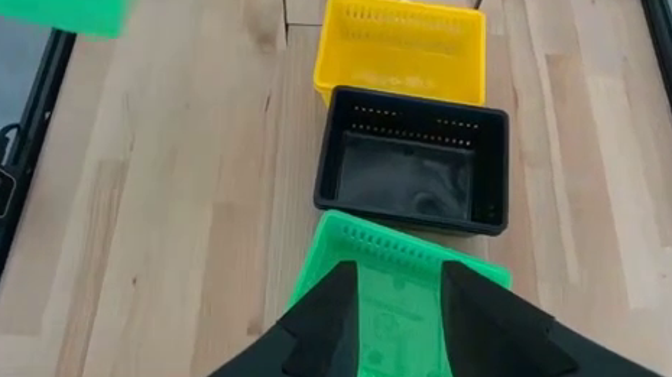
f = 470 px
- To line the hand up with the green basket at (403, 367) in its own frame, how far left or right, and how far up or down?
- right by 1.3 inches; down by 8.6 inches
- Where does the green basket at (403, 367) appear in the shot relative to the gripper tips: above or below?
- below
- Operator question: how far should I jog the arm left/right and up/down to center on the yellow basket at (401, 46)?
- right by 1.6 inches; up by 1.4 inches
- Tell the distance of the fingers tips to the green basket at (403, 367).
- 12.4 inches
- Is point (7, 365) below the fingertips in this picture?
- yes
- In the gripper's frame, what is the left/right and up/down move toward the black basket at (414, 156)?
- right by 2.0 inches; down by 2.5 inches
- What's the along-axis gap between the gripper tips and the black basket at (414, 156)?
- 13.5 inches
